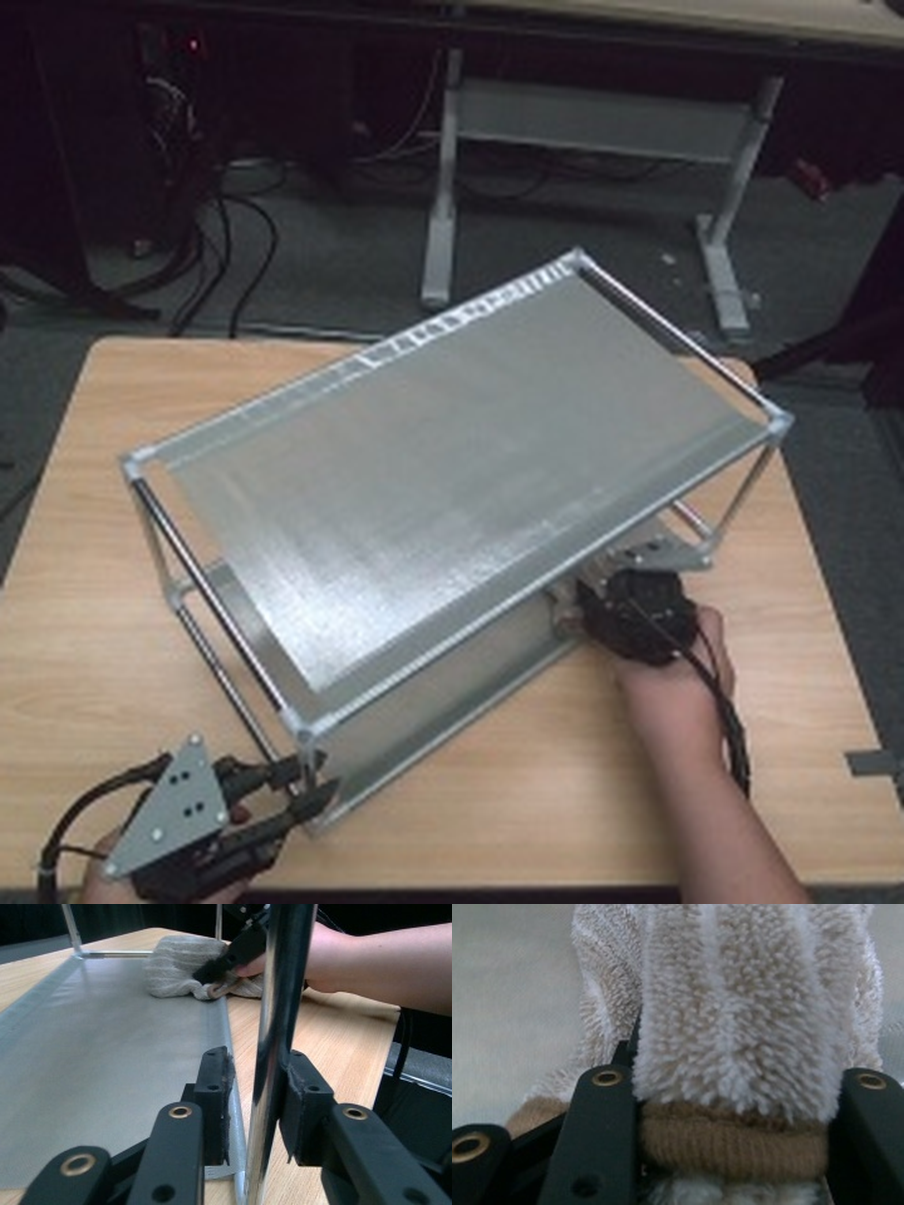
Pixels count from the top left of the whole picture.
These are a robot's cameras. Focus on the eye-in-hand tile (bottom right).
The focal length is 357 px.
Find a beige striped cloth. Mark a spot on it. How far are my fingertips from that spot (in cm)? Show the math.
Where the fingertips would meet: pixel (717, 1032), depth ≈ 11.2 cm
Beige striped cloth: pixel (736, 979), depth ≈ 7.4 cm
Forward = object depth − fingertip depth = 7.4 − 11.2 = -3.8 cm
Right of the fingertips ≈ 0.1 cm
Down from the fingertips ≈ -1.3 cm
Straight-line distance = √(forward² + right² + down²) = √((-3.8)² + 0.1² + (-1.3)²) = 4.0 cm
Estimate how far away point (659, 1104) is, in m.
0.069
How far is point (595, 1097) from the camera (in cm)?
6.8
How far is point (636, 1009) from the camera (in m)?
0.097
